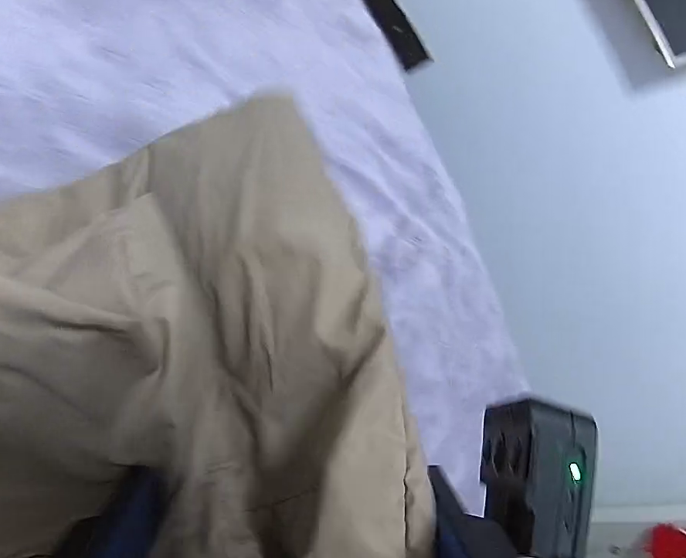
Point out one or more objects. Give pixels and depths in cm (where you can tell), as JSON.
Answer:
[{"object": "large beige garment", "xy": [35, 379]}, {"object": "white wall", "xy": [669, 287], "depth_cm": 100.2}, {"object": "black switch plate", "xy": [387, 8], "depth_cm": 119.9}]

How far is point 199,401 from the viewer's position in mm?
123

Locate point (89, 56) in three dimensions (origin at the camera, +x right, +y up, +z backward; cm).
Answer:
(-17.9, 17.4, -29.3)

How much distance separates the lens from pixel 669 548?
3.679ft

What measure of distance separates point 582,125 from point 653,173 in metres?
0.207

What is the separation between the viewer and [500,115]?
3.736 feet

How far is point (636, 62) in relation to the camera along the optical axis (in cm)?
88.3

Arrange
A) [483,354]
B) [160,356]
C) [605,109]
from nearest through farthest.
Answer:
[160,356] → [483,354] → [605,109]

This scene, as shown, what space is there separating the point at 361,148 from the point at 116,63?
24.7 centimetres

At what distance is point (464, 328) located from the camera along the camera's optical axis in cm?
58.4

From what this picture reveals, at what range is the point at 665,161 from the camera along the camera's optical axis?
36.34 inches

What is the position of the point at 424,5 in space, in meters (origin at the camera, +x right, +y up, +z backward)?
(0.237, 0.744, -1.134)

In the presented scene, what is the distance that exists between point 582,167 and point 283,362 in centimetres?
115.7

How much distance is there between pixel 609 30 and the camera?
0.888 m

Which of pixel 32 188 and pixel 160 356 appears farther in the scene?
pixel 32 188

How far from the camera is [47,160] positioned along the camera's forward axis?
0.257 metres

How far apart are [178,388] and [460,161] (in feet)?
4.079

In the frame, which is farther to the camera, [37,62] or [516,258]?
[516,258]
